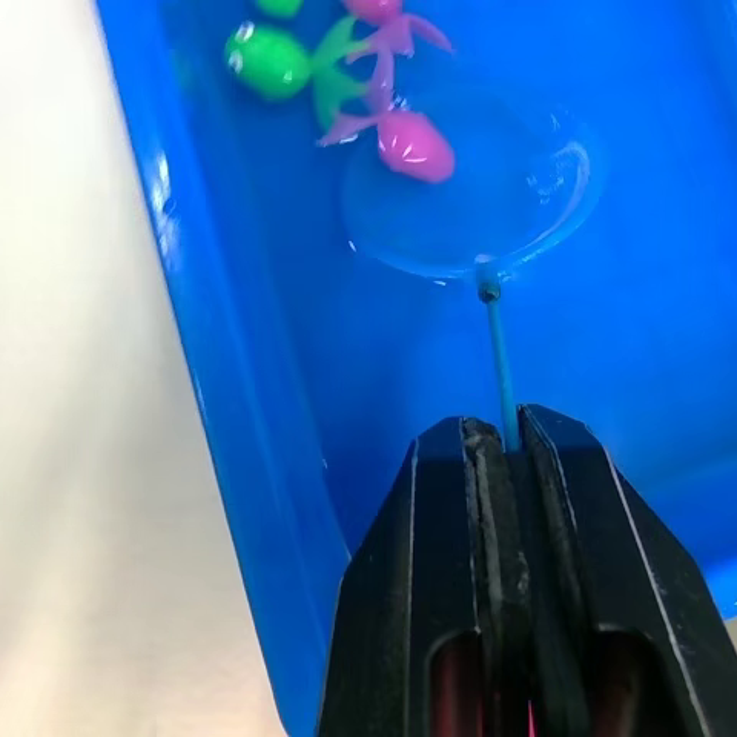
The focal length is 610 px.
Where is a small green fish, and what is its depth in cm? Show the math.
Location: (264, 57)
Endpoints: (235, 32), (302, 88)
Size in pixels = √((302 - 235)² + (88 - 32)²) = 87 px
Physical size ≈ 2.3 cm
Distance from the camera = focal length · physical size / size in pixels = 610 · 2.3 / 87 = 16.1 cm
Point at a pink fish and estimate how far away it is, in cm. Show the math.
Location: (412, 146)
Endpoints: (384, 161), (403, 109)
Size in pixels = √((403 - 384)² + (161 - 109)²) = 55 px
Physical size ≈ 1.6 cm
Distance from the camera = focal length · physical size / size in pixels = 610 · 1.6 / 55 = 17.7 cm
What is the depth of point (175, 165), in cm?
11.0
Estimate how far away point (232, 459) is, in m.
0.101
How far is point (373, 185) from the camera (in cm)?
17.6
